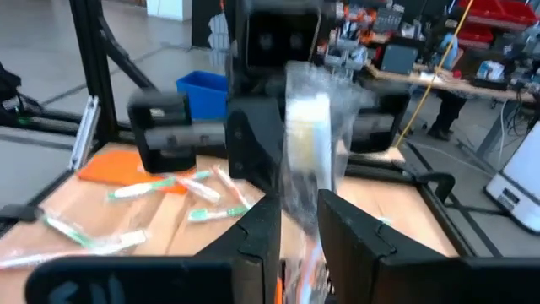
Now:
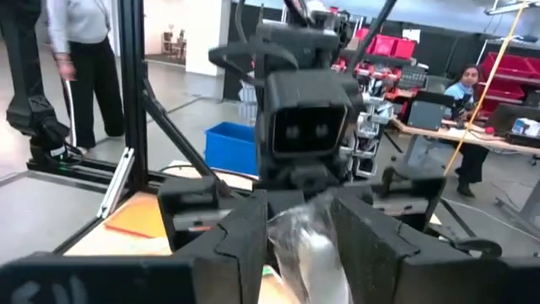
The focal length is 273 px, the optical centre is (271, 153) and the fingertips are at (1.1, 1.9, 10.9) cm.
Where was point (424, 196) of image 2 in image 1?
[391, 112]
